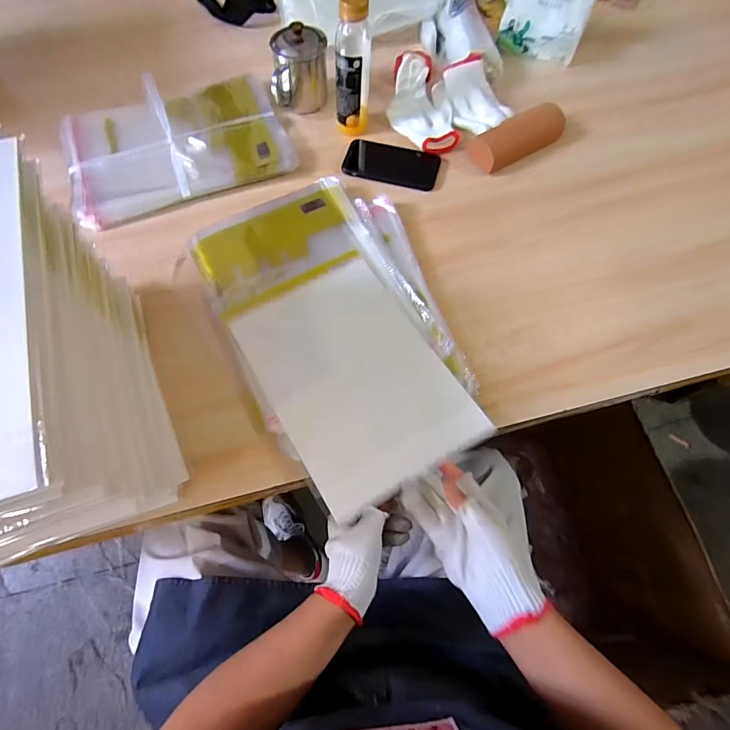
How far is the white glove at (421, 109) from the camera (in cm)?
68.4
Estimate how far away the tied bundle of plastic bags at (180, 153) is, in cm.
67.4
